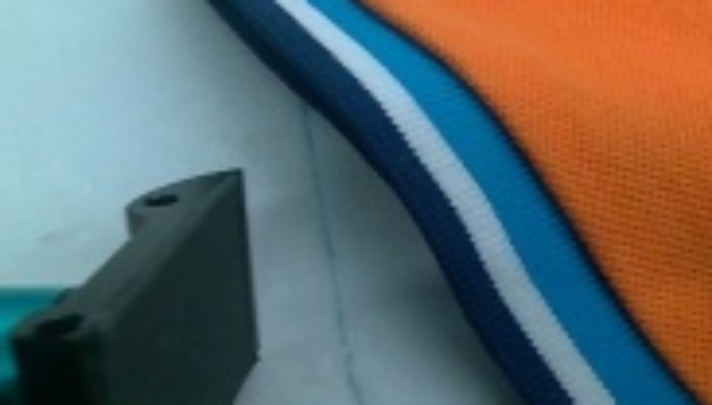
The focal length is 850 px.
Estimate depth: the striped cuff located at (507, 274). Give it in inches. About 3.8in.
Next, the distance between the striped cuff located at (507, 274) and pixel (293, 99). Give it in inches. Roughly 1.8in.
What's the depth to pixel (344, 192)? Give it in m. Looks like 0.117m.
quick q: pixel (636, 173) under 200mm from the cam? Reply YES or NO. YES
